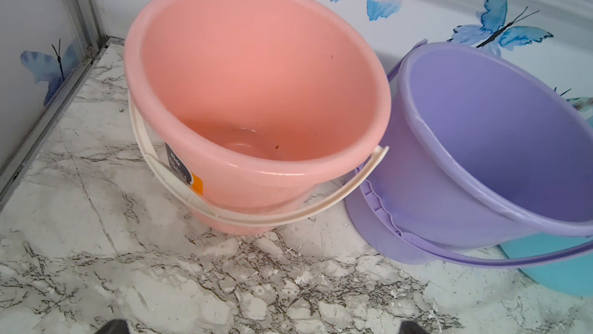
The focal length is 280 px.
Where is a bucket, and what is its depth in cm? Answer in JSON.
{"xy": [259, 84], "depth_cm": 33.3}
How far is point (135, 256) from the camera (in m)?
0.298
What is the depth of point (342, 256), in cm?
34.2
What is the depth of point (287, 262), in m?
0.326
